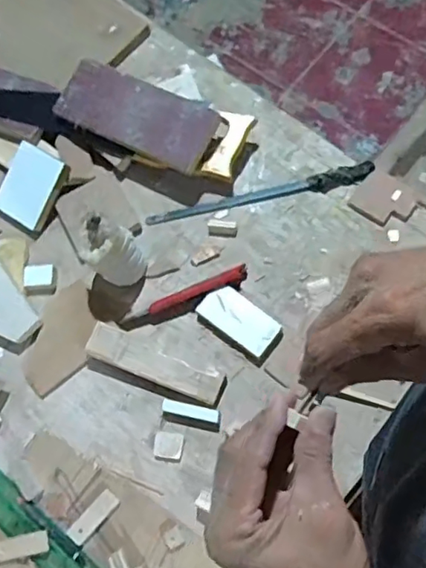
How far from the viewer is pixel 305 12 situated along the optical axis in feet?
5.102

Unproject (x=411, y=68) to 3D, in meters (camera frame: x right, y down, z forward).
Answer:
(0.517, -0.559, 1.487)

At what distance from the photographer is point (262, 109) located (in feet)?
2.689

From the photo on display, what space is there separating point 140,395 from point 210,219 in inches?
9.86

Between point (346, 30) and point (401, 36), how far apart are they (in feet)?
0.473

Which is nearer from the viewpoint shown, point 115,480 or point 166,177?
point 115,480

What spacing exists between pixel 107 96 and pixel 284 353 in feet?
1.386

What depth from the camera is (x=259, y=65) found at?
1.538 m

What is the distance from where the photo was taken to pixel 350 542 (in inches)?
11.24

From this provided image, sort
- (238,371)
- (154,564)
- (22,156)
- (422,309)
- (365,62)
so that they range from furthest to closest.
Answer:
(365,62)
(22,156)
(238,371)
(154,564)
(422,309)

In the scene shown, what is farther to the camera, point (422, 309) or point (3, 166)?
point (3, 166)

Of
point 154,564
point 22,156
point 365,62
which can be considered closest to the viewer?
point 154,564

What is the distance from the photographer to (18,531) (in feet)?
2.115

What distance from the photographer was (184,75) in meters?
0.833

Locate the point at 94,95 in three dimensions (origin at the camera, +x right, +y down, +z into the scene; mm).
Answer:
(-162, -257, 779)

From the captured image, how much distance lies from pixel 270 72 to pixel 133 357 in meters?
1.091

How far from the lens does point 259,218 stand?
76.4cm

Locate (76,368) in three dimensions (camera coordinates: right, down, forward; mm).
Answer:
(-173, 107, 709)

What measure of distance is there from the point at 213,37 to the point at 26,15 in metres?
0.785

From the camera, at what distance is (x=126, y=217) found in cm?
78.0

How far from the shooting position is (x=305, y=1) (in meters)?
1.568

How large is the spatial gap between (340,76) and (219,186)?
0.868m

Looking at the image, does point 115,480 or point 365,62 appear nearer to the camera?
point 115,480
